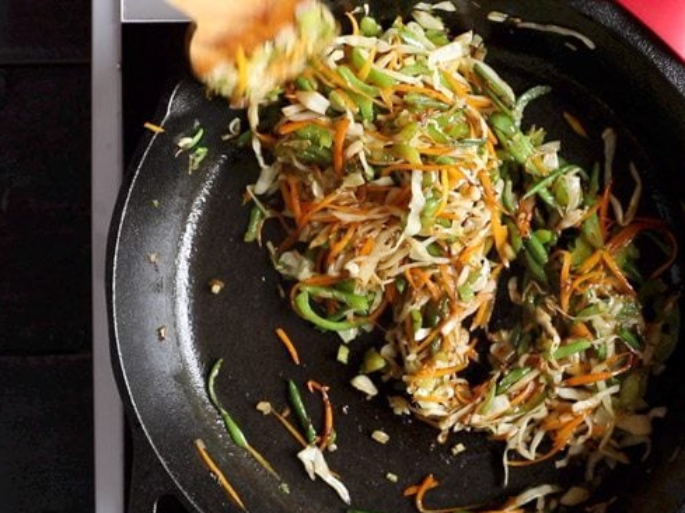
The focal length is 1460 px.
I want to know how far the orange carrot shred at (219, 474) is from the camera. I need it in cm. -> Approximately 68.5 cm
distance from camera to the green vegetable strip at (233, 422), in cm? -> Approximately 70.2 cm
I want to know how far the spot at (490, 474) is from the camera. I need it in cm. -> Approximately 70.1 cm
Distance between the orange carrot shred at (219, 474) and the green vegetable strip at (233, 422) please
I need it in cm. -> Approximately 2.9 cm
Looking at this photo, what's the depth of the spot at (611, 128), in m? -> Approximately 0.699 m
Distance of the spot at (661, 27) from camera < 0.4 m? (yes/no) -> No
